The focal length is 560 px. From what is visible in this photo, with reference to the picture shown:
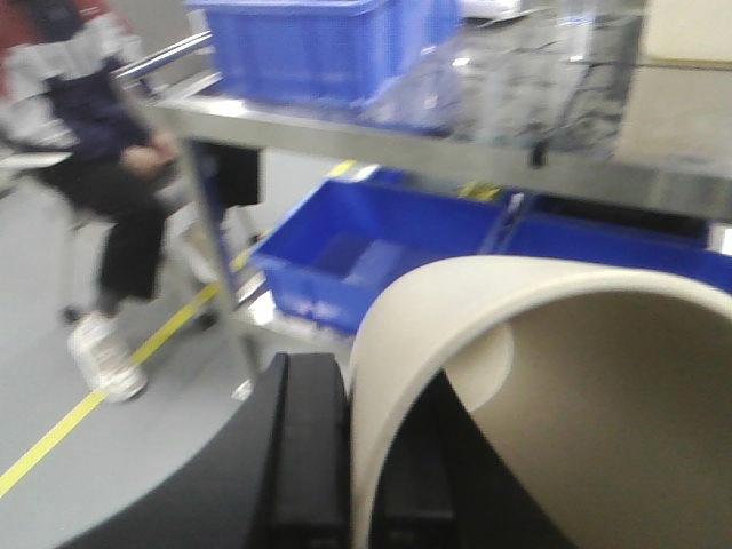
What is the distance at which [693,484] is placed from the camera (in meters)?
0.13

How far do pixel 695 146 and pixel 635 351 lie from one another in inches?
26.78

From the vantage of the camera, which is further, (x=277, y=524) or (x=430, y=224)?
(x=430, y=224)

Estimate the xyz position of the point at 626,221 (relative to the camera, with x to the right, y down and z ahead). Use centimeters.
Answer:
(57.1, -5.8, 118.3)

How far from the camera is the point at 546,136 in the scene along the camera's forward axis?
76.2 cm

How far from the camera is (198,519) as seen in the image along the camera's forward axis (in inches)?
2.54

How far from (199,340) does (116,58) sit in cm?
89.7

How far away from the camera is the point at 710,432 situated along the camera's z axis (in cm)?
12.3

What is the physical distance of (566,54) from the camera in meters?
1.02

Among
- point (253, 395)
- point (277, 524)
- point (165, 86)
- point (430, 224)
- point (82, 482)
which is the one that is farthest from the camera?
point (82, 482)

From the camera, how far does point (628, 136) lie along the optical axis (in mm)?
741

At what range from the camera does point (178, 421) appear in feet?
5.15

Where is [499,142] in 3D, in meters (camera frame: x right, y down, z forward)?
(0.195, -0.142, 0.749)

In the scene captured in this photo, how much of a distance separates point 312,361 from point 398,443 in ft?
0.12

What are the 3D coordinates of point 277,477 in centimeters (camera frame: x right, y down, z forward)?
(-1.1, 3.3, 8.1)

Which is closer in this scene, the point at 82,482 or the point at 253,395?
the point at 253,395

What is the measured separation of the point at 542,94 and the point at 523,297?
0.89 metres

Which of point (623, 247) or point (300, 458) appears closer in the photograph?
point (300, 458)

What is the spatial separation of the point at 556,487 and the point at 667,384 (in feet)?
0.14

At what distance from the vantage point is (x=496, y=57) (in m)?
1.05

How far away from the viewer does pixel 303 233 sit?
4.454 ft

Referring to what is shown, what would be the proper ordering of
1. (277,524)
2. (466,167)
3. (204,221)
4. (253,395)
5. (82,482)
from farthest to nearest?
(82,482) → (204,221) → (466,167) → (253,395) → (277,524)

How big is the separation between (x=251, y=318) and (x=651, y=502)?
1.19 m
